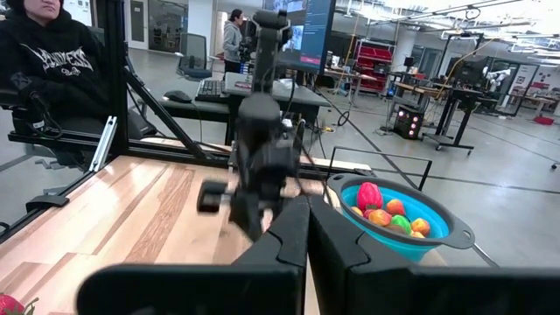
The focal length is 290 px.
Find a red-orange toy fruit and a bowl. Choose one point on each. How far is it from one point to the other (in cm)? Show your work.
Red-orange toy fruit: at (378, 217), depth ≈ 46.4 cm
Bowl: at (451, 233), depth ≈ 42.7 cm
Gap across the image ≈ 10.0 cm
Depth gap = 46.4 − 42.7 = 3.7 cm
Distance = √(gap across the image² + depth gap²) = √(10.0² + 3.7²) = 10.7 cm
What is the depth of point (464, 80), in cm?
412.9
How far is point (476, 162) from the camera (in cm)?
413.7
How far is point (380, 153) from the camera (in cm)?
358.2
